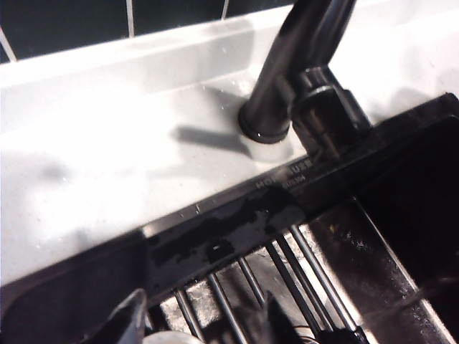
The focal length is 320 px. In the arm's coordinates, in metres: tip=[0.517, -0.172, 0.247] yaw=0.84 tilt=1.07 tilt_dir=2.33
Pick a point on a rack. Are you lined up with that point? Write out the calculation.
Rack: at (287, 272)
Going straight down, the gripper lands at: (186, 341)
Offset right in the image ≈ 0.089 m
Offset up in the image ≈ 0.067 m
Image right, in the arm's axes = (cos(yaw), sin(yaw)) = (cos(0.84), sin(0.84)) = (0.667, 0.745)
Image up, in the arm's axes = (-sin(yaw), cos(yaw)) = (-0.745, 0.667)
Move = offset right * image right + offset up * image up = 0.089 * (0.667, 0.745) + 0.067 * (-0.745, 0.667) = (0.009, 0.111) m
New position = tip + move = (0.517, -0.172) + (0.009, 0.111) = (0.526, -0.061) m
Distance to move = sqrt(0.009^2 + 0.111^2) = 0.111 m
Lined up (within 0.02 m)? 0.111 >= 0.02, so no
